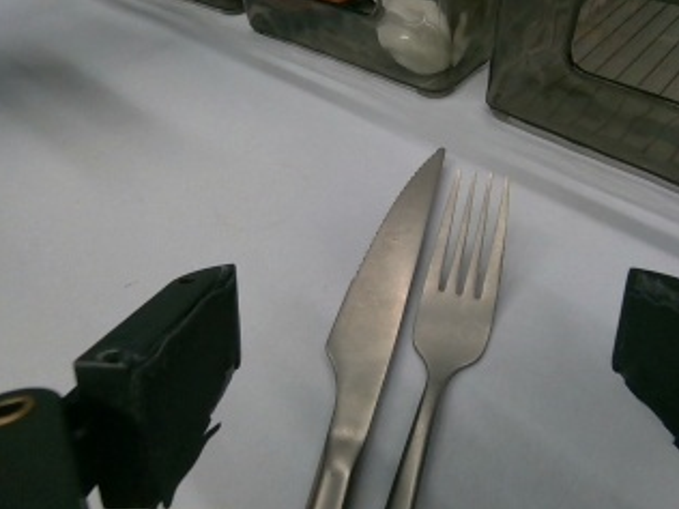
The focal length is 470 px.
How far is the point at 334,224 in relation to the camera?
0.587 ft

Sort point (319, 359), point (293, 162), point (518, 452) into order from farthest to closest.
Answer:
point (293, 162) → point (319, 359) → point (518, 452)

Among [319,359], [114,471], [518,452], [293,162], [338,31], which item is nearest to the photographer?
[114,471]

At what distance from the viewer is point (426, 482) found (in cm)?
11.7

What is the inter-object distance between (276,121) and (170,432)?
0.611ft

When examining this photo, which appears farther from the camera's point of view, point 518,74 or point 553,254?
point 518,74

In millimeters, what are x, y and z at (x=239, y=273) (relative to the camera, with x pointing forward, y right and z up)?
(171, -35, -7)

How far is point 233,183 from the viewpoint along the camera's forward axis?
20.4 cm

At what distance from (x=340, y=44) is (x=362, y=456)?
0.664ft

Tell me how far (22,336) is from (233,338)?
0.413 ft

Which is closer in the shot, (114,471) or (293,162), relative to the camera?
(114,471)

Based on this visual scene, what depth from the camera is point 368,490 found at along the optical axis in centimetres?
11.9

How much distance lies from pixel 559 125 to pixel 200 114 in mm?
171

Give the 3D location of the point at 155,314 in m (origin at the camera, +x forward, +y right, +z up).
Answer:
(0.071, -0.027, -0.009)

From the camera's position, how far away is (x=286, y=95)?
241mm

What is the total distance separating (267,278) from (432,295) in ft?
0.191

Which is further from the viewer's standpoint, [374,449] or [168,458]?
[374,449]

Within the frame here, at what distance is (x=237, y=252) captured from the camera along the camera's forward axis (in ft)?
0.584

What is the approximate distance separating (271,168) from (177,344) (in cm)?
14.8

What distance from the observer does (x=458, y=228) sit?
168 mm

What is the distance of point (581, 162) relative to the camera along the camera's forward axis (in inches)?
7.13

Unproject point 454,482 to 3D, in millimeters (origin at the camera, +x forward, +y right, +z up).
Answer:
(116, 29, -58)

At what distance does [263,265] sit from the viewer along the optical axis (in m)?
0.172
